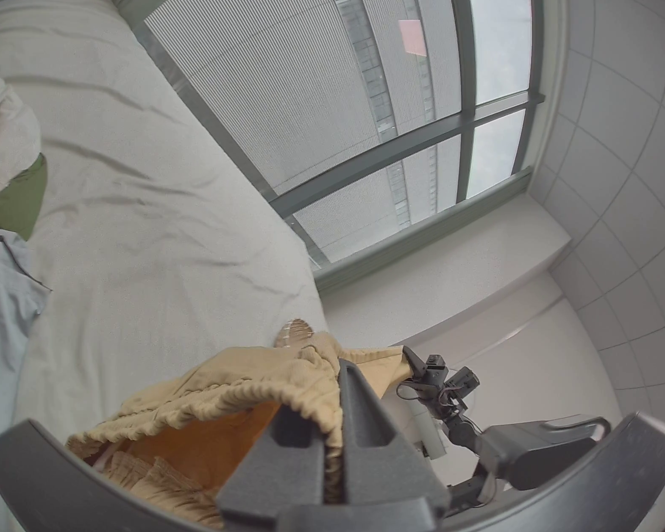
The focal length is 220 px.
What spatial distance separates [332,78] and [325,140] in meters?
0.398

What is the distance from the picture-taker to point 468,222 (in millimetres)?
2126

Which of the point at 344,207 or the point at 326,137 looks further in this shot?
the point at 344,207

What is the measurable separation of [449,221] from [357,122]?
1.373 meters

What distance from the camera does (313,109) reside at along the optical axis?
1.091 m

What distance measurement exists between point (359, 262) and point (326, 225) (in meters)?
0.511

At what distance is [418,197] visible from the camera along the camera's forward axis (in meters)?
1.849

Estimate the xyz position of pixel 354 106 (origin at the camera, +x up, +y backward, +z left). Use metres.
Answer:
(0.969, -1.139, -0.138)

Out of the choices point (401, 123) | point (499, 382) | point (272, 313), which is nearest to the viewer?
point (272, 313)

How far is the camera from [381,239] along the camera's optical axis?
6.987ft

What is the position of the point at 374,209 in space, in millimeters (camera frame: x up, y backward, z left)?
(474, -1805, -361)

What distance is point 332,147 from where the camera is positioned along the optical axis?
4.379 feet

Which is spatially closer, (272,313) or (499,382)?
(272,313)

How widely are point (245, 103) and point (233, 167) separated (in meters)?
0.364

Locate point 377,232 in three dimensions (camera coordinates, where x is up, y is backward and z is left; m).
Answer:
(0.314, -2.047, -0.423)

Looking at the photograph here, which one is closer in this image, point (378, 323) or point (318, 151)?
point (318, 151)

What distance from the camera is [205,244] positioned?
58.1 centimetres

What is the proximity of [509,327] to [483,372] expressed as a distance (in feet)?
2.022

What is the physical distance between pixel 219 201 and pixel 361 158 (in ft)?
3.490

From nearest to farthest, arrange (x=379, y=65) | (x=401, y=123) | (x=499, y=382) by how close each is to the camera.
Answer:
(x=379, y=65) < (x=401, y=123) < (x=499, y=382)

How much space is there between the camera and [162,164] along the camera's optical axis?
0.490 meters

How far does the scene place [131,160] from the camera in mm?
377

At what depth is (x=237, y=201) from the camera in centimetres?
89.8
